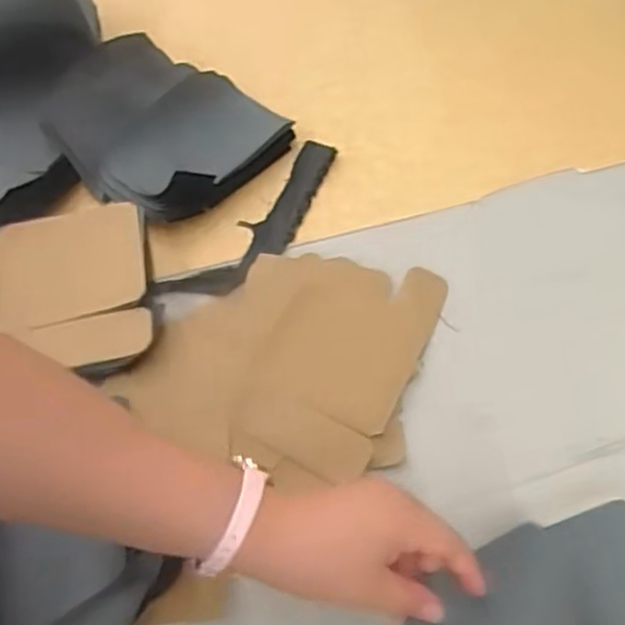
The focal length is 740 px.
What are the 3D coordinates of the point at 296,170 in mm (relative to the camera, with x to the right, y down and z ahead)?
(-13, -124, 644)

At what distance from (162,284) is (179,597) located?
0.232 metres

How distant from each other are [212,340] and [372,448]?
14.2 cm

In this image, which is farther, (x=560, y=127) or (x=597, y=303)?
(x=560, y=127)

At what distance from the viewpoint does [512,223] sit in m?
0.612

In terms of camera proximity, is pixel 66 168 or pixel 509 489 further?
pixel 66 168

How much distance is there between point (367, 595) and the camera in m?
0.422

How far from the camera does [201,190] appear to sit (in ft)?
2.032

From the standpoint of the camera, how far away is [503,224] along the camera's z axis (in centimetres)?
61.2

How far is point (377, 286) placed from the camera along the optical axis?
1.938 feet

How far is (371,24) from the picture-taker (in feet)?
2.390

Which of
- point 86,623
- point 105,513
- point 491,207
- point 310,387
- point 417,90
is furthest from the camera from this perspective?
point 417,90

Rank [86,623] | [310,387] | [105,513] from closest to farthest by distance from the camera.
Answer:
1. [105,513]
2. [86,623]
3. [310,387]

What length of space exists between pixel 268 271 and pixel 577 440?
0.270 m

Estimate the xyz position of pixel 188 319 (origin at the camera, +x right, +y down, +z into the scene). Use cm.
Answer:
(-9.2, 0.4, 58.0)

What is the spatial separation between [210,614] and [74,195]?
1.118 feet

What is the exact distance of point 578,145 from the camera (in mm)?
638

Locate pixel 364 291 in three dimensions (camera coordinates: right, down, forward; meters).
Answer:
(0.042, -0.018, 0.588)

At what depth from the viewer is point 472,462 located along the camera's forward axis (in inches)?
21.05

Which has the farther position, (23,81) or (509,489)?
(23,81)

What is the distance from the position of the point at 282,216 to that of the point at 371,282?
0.328ft

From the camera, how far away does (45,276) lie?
57.6 cm

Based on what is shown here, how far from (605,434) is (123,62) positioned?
0.503m
